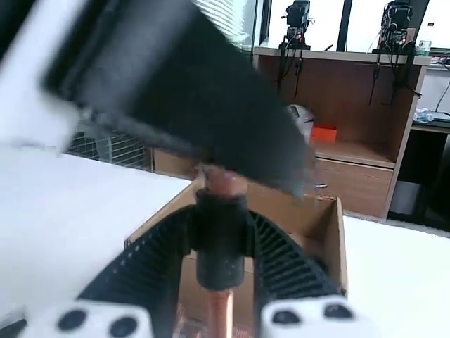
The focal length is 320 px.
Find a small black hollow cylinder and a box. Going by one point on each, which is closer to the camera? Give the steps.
Small black hollow cylinder: at (219, 220), depth ≈ 11.8 cm
Box: at (311, 220), depth ≈ 31.4 cm
Comparison: 11.8 < 31.4
Answer: small black hollow cylinder
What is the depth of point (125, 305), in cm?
7.8
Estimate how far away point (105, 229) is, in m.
0.320
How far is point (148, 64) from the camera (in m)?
0.068
